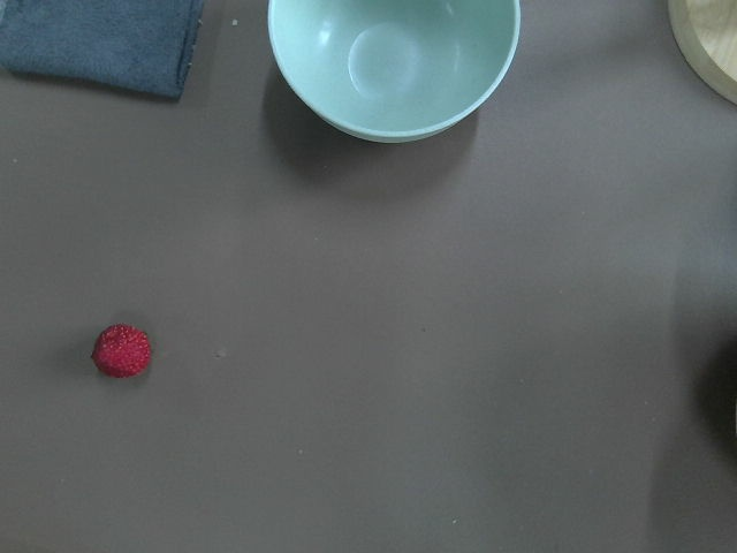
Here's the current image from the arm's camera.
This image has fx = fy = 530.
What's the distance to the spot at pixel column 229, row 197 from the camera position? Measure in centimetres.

33.4 cm.

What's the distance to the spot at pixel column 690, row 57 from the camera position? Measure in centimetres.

33.3 cm.

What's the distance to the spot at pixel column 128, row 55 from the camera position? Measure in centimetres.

33.0 cm.

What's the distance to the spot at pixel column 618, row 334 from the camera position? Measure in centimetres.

32.3 cm.

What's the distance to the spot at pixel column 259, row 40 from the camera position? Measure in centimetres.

34.2 cm.

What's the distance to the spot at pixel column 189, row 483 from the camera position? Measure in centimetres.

31.9 cm.

